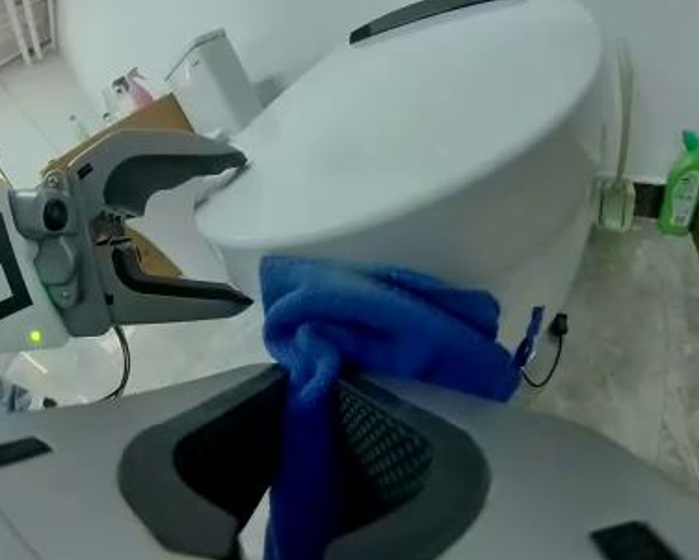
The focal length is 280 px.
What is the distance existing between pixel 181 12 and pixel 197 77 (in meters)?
0.557

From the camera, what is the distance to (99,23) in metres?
1.049

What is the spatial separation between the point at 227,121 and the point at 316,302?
3.014ft

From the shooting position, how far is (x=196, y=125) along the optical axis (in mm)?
888

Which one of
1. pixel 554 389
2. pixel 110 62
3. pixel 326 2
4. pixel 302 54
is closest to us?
pixel 554 389

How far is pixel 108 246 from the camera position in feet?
0.428

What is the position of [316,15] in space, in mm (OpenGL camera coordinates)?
(-74, 732, -576)

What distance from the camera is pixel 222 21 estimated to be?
0.712 metres

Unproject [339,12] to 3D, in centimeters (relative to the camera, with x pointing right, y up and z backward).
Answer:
(-0.9, 69.9, -54.3)

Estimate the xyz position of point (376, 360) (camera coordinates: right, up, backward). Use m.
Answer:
(0.011, -0.031, -0.110)

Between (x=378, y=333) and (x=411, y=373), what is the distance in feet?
0.069

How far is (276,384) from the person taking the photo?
0.097m

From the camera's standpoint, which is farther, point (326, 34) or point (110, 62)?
point (110, 62)

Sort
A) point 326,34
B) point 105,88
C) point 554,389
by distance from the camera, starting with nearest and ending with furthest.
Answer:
point 554,389 → point 326,34 → point 105,88

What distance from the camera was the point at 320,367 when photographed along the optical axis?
10.3 centimetres

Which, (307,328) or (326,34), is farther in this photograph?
(326,34)

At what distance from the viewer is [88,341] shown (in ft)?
3.109

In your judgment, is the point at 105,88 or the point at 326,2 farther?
the point at 105,88

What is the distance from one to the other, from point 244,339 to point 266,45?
0.950 meters

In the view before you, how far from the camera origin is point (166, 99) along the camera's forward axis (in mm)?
828

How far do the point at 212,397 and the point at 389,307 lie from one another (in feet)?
0.228

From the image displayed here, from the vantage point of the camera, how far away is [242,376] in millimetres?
96

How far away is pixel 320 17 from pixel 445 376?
0.896m
